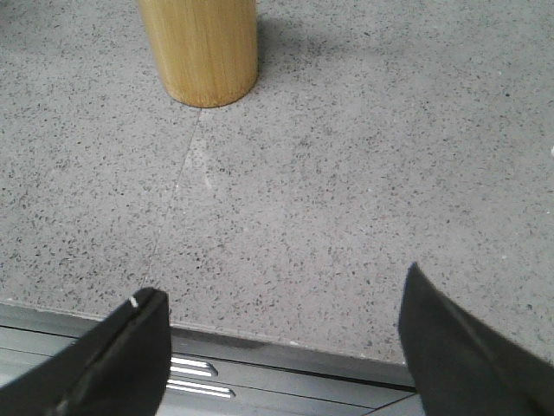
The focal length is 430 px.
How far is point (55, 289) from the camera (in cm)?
26.3
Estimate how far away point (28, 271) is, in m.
0.269
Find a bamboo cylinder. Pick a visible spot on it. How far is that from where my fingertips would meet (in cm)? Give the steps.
Where the fingertips would meet: pixel (285, 315), depth ≈ 11.7 cm
Bamboo cylinder: pixel (202, 39), depth ≈ 28.1 cm
Forward = object depth − fingertip depth = 28.1 − 11.7 = 16.4 cm
Right of the fingertips ≈ -5.0 cm
Down from the fingertips ≈ -13.6 cm
Straight-line distance = √(forward² + right² + down²) = √(16.4² + (-5.0)² + (-13.6)²) = 21.9 cm
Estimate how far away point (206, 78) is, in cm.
31.0
